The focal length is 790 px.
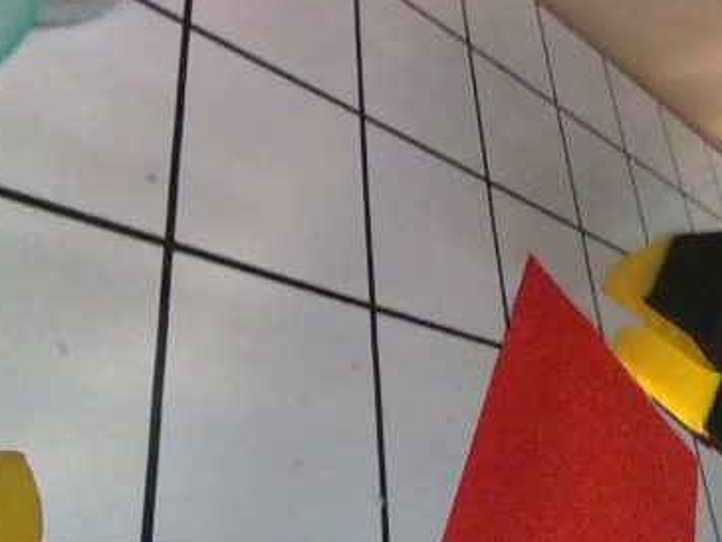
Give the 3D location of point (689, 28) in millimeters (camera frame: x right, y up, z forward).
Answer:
(297, 218, 679)

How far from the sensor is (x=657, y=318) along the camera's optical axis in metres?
0.337

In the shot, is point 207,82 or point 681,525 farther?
point 681,525

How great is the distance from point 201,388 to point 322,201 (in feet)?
0.349

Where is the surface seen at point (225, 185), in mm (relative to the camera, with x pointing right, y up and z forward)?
(-52, 33, 303)

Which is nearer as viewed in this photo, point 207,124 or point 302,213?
point 207,124

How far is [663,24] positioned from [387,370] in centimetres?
49.8

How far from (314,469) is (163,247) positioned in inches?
3.76

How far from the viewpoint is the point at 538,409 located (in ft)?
1.327

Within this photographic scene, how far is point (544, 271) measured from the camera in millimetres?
456

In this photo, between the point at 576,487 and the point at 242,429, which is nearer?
the point at 242,429

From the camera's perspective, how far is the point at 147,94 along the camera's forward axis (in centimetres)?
29.0

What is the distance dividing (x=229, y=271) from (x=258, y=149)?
0.059 metres

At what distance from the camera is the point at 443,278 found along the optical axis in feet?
1.257

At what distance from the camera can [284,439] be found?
284mm

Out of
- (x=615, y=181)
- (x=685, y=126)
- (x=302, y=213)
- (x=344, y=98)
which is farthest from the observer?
(x=685, y=126)

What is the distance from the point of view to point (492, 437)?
36.9 cm

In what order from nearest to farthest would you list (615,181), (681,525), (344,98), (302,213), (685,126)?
(302,213), (344,98), (681,525), (615,181), (685,126)

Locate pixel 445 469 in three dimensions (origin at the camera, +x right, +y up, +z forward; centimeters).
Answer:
(3.6, -8.3, 33.9)

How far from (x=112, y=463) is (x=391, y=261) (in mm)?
162

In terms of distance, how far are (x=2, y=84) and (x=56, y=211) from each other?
0.044 meters

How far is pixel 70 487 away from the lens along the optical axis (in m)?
0.226

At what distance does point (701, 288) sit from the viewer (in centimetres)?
32.7
